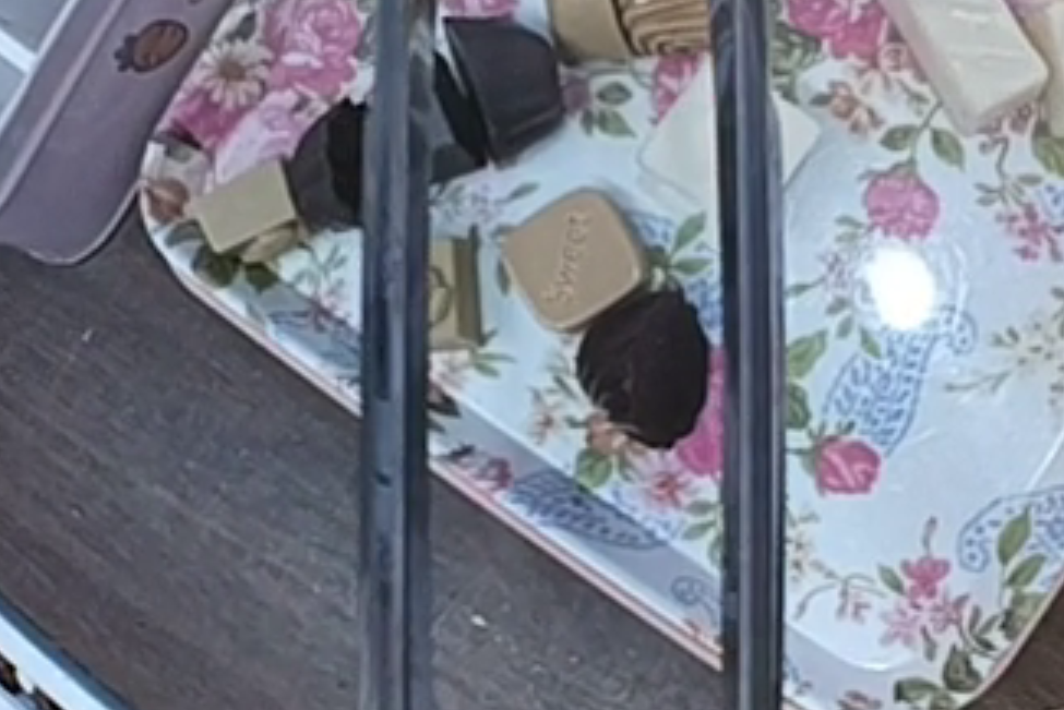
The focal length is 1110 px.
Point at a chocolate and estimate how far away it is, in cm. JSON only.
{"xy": [646, 348], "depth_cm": 20.7}
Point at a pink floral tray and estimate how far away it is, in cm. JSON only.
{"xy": [1009, 292], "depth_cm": 21.2}
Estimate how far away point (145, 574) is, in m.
0.256
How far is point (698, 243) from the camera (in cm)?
22.6
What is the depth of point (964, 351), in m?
0.213
